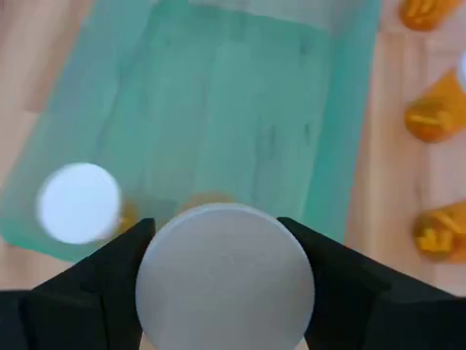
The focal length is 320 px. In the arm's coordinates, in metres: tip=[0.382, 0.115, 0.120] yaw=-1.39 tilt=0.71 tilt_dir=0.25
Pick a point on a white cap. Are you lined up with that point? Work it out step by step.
White cap: pixel (79, 197)
Spot straight below the gripper: (220, 233)
Error right in the image ≈ -0.074 m
Error up in the image ≈ 0.030 m
Image right, in the arm's axes = (cos(yaw), sin(yaw)) = (cos(-1.39), sin(-1.39)) = (0.180, -0.984)
Image up, in the arm's axes = (-sin(yaw), cos(yaw)) = (0.984, 0.180)
Move = error right × image right + error up × image up = -0.074 × (0.180, -0.984) + 0.030 × (0.984, 0.180) = (0.016, 0.078) m
New position = tip + move = (0.382, 0.115) + (0.016, 0.078) = (0.398, 0.193) m
Length of the move = √(0.016² + 0.078²) = 0.080 m
Lined up (within 0.02 m)? 0.080 ≥ 0.02, so no
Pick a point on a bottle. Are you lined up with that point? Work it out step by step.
Bottle: pixel (456, 228)
Spot straight below the gripper: (220, 233)
Error right in the image ≈ 0.148 m
Error up in the image ≈ 0.018 m
Image right, in the arm's axes = (cos(yaw), sin(yaw)) = (cos(-1.39), sin(-1.39)) = (0.180, -0.984)
Image up, in the arm's axes = (-sin(yaw), cos(yaw)) = (0.984, 0.180)
Move = error right × image right + error up × image up = 0.148 × (0.180, -0.984) + 0.018 × (0.984, 0.180) = (0.044, -0.142) m
New position = tip + move = (0.382, 0.115) + (0.044, -0.142) = (0.426, -0.027) m
Length of the move = √(0.044² + (-0.142)²) = 0.149 m
Lined up (within 0.02 m)? 0.149 ≥ 0.02, so no
